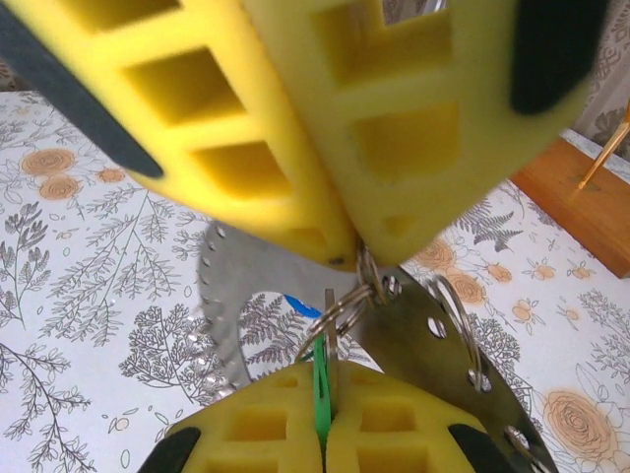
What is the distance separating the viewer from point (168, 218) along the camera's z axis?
0.297 metres

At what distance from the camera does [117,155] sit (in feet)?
0.143

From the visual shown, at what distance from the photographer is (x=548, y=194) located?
1.250 feet

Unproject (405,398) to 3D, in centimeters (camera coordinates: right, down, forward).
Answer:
(1.6, 3.0, 7.2)

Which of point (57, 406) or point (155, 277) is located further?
point (155, 277)

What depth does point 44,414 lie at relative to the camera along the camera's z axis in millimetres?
187

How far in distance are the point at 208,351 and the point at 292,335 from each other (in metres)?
0.051

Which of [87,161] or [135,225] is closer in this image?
[135,225]

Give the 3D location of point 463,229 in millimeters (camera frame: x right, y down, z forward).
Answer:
(130, -6, 344)

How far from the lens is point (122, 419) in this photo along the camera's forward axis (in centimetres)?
19.0

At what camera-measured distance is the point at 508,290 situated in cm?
29.6

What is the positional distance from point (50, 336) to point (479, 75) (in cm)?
25.7

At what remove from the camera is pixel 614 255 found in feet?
1.077

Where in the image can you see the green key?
(320, 367)

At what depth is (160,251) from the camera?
27.2 cm

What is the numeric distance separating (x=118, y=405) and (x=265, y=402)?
0.163 meters

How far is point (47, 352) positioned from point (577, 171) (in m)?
0.501

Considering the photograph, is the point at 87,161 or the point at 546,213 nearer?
the point at 87,161
